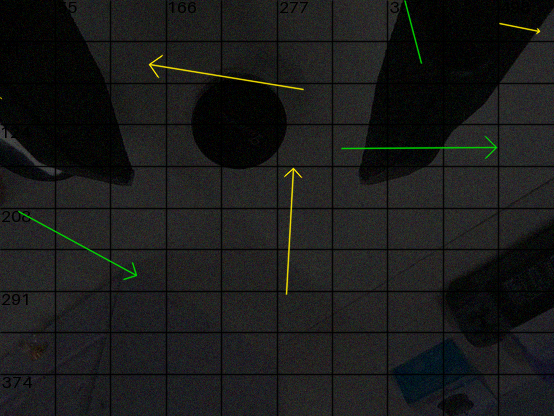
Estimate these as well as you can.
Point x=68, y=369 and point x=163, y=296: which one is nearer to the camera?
point x=68, y=369
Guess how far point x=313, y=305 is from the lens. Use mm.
329
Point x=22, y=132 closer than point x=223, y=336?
Yep.
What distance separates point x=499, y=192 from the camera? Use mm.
296
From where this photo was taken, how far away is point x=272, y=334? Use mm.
343
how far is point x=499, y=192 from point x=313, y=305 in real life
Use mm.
195
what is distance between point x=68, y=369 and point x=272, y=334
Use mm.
182
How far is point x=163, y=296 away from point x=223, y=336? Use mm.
72
